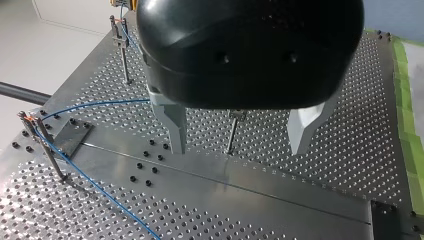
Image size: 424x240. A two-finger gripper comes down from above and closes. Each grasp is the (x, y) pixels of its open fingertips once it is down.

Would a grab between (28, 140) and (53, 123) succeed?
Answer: Yes

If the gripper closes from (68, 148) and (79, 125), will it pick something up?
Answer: No

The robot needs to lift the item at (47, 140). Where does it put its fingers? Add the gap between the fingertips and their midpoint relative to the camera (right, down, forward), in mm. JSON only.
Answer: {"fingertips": [[30, 141], [45, 118]], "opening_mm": 44, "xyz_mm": [-258, 4, 447]}

